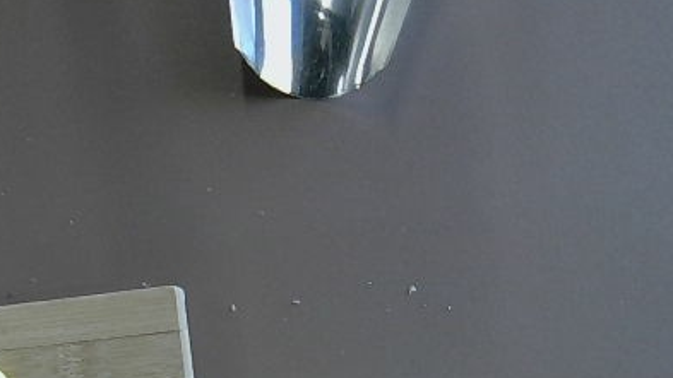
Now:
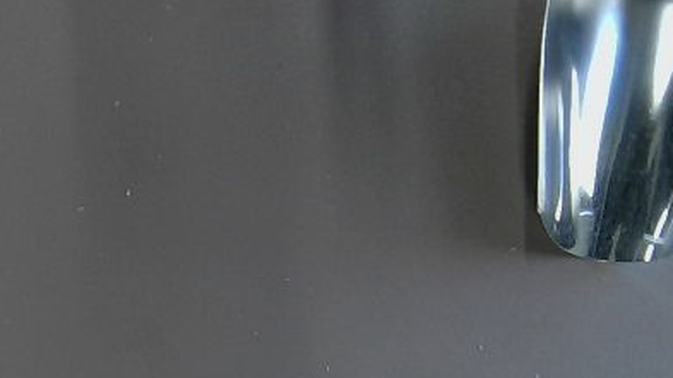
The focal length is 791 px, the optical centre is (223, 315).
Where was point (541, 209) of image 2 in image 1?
[242, 50]
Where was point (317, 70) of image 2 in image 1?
out of view
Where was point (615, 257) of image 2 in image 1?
[317, 89]
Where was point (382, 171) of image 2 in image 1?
[110, 30]
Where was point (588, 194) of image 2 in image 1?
[286, 36]
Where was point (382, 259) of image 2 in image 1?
[114, 113]
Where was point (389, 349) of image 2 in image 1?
[126, 199]
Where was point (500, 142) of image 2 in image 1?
out of view
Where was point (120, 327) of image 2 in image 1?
out of view
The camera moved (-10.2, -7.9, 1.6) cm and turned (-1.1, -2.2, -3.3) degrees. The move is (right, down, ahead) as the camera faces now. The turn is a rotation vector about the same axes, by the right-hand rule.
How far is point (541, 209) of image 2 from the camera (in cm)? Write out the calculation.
In image 1: (242, 50)
Lens distortion: small
Corrected for the turn = (242, 50) rotated by (1.1, 2.2, 3.3) degrees = (288, 35)
Disparity in x = 288 − 541 = -253 px
Pixels from centre = 288 − 223 = 65 px
Depth = (focal length × move right − pixels from centre × move ahead) ÷ disparity = (791 × (-10.2) − 65 × 1.6) ÷ (-253) = (-8068.2 − 104) ÷ (-253) = -8172.2 ÷ (-253) = 32.3 cm
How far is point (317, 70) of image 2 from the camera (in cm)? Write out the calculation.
In image 1: out of view, so can't triangulate
Depth ≈ 35.9 cm
